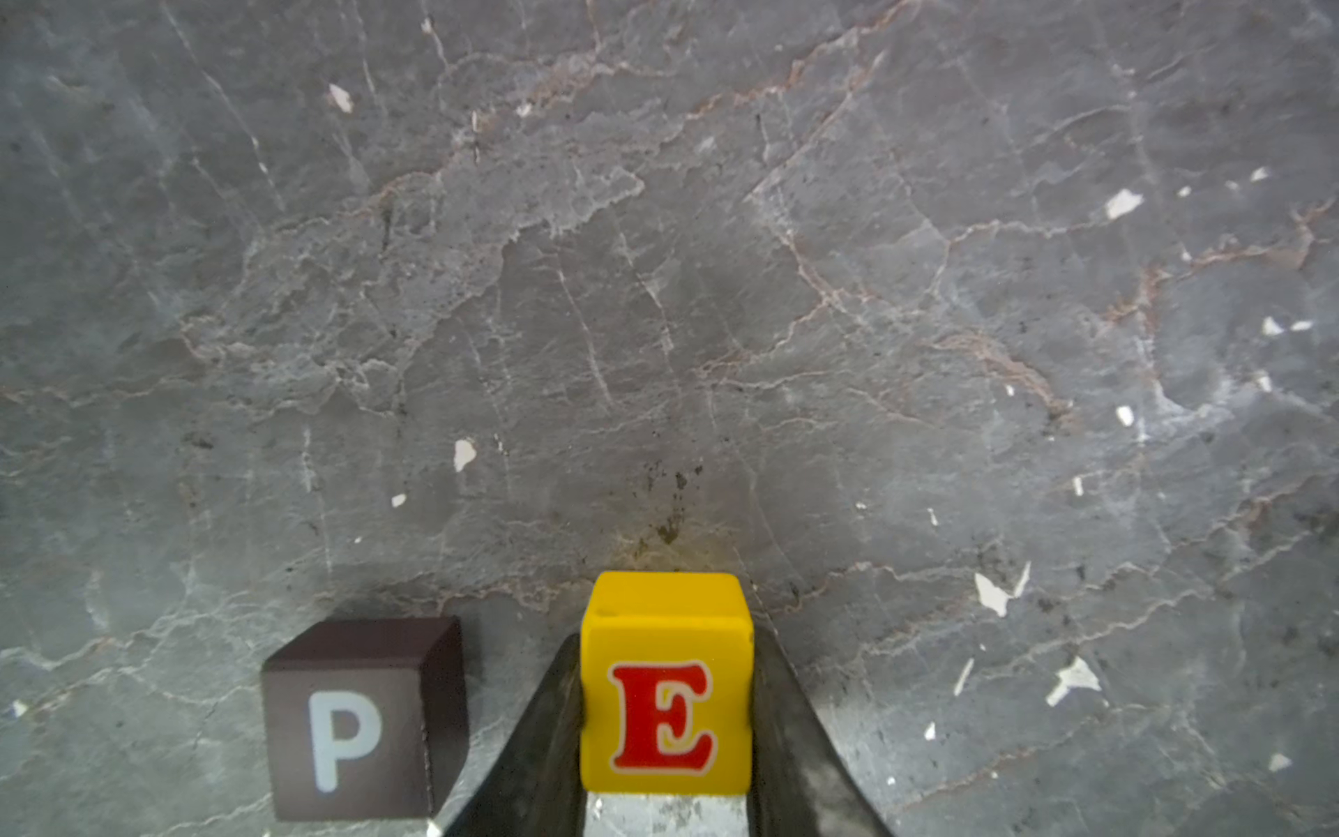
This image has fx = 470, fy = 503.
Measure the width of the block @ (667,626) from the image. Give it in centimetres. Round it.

It measures about 3 centimetres.

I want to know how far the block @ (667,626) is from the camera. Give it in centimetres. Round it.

The depth is 8 centimetres.

